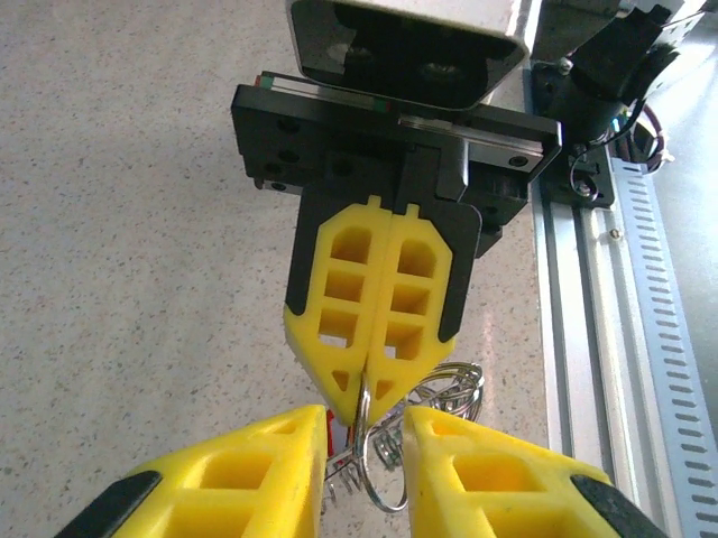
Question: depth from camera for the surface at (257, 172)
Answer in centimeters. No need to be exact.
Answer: 15 centimeters.

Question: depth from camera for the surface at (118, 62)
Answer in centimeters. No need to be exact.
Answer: 46 centimeters.

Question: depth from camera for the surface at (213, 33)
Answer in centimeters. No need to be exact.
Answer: 49 centimeters.

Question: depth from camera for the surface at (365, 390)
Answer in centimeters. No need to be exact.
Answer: 12 centimeters.

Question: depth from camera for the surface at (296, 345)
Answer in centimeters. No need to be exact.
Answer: 12 centimeters.

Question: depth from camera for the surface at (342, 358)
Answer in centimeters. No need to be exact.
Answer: 12 centimeters.

